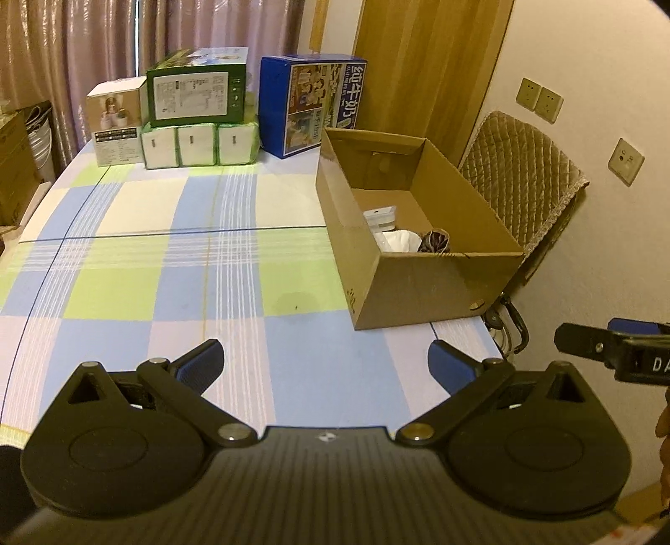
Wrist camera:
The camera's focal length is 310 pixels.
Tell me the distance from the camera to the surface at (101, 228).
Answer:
44.4cm
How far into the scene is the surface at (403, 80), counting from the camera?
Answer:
79.1cm
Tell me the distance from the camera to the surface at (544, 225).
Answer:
67.3cm
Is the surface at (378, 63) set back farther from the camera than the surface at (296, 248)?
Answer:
yep
